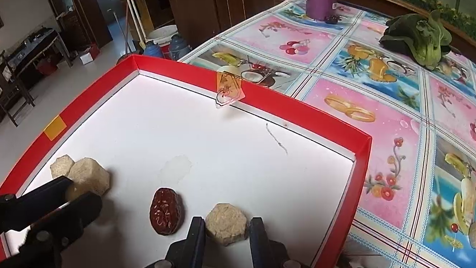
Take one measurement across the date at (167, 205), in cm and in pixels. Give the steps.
True size ~ 2.8 cm
Edge pixels: (167, 187), (167, 235)
Size in the image = 235 - 187 = 48 px
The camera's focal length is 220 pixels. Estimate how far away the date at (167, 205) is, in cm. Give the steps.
Depth = focal length * true size / size in the image = 220 * 2.8 / 48 = 12.8 cm
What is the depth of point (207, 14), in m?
1.145
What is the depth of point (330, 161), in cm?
14.6
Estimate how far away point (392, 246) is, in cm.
10.6
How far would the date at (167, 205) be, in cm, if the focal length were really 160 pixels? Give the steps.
Depth = focal length * true size / size in the image = 160 * 2.8 / 48 = 9.3 cm
